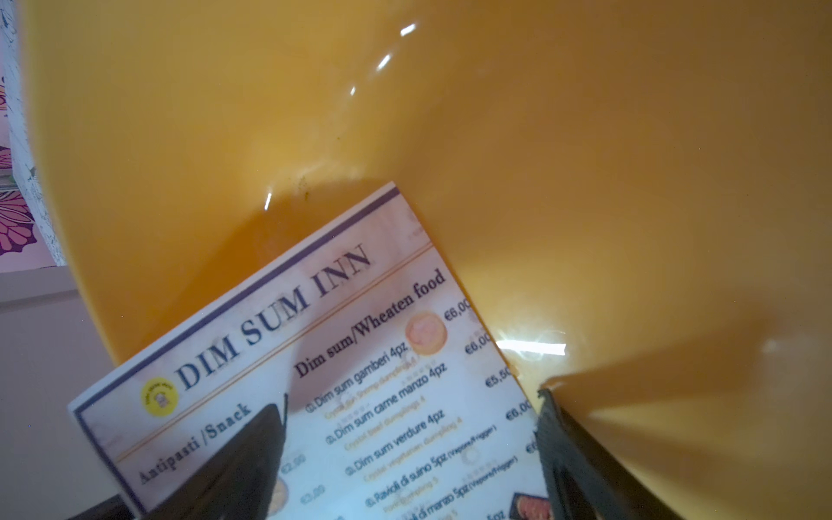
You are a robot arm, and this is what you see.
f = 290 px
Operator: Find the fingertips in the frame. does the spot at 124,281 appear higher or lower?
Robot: Higher
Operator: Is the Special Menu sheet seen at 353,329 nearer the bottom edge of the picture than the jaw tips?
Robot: No
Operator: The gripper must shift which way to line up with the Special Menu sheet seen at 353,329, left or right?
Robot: Left
